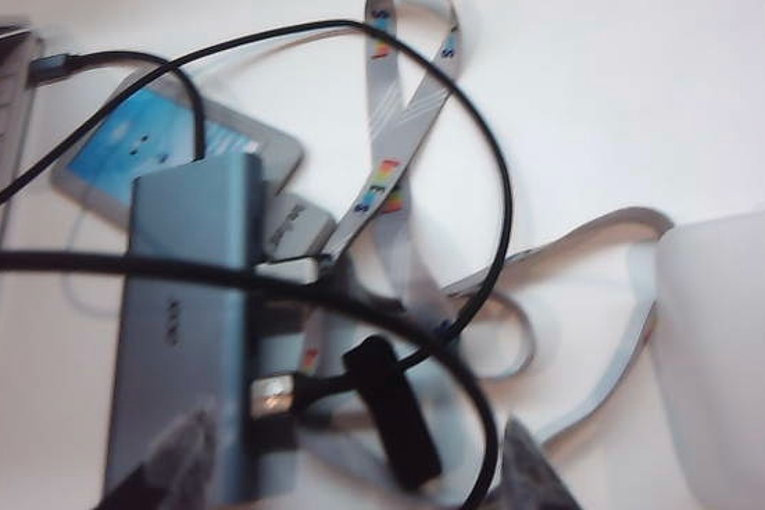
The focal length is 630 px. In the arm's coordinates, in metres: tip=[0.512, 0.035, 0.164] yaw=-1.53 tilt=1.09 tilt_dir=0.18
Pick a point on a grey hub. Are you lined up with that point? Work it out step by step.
Grey hub: at (183, 316)
Going straight down, the gripper lands at: (483, 481)
Gap right in the image ≈ -0.102 m
Gap up in the image ≈ 0.051 m
Image right, in the arm's axes = (cos(yaw), sin(yaw)) = (cos(-1.53), sin(-1.53)) = (0.041, -0.999)
Image up, in the arm's axes = (-sin(yaw), cos(yaw)) = (0.999, 0.041)
Move = gap right * image right + gap up * image up = -0.102 * (0.041, -0.999) + 0.051 * (0.999, 0.041) = (0.047, 0.104) m
Target = tip + move = (0.512, 0.035) + (0.047, 0.104) = (0.559, 0.139) m
Distance to move = sqrt(0.047^2 + 0.104^2) = 0.114 m
Lined up (within 0.02 m)? 0.114 >= 0.02, so no
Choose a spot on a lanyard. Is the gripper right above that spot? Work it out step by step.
Lanyard: at (404, 128)
Going straight down, the gripper lands at: (483, 481)
Gap right in the image ≈ -0.029 m
Gap up in the image ≈ 0.132 m
Image right, in the arm's axes = (cos(yaw), sin(yaw)) = (cos(-1.53), sin(-1.53)) = (0.041, -0.999)
Image up, in the arm's axes = (-sin(yaw), cos(yaw)) = (0.999, 0.041)
Move = gap right * image right + gap up * image up = -0.029 * (0.041, -0.999) + 0.132 * (0.999, 0.041) = (0.131, 0.034) m
Target = tip + move = (0.512, 0.035) + (0.131, 0.034) = (0.643, 0.069) m
Distance to move = sqrt(0.131^2 + 0.034^2) = 0.135 m
Lined up (within 0.02 m)? 0.135 >= 0.02, so no
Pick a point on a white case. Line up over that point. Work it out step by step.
White case: at (753, 359)
Going straight down, the gripper lands at: (483, 481)
Gap right in the image ≈ 0.078 m
Gap up in the image ≈ 0.031 m
Image right, in the arm's axes = (cos(yaw), sin(yaw)) = (cos(-1.53), sin(-1.53)) = (0.041, -0.999)
Image up, in the arm's axes = (-sin(yaw), cos(yaw)) = (0.999, 0.041)
Move = gap right * image right + gap up * image up = 0.078 * (0.041, -0.999) + 0.031 * (0.999, 0.041) = (0.034, -0.077) m
Target = tip + move = (0.512, 0.035) + (0.034, -0.077) = (0.546, -0.042) m
Distance to move = sqrt(0.034^2 + (-0.077)^2) = 0.084 m
Already lined up (within 0.02 m)? 0.084 >= 0.02, so no
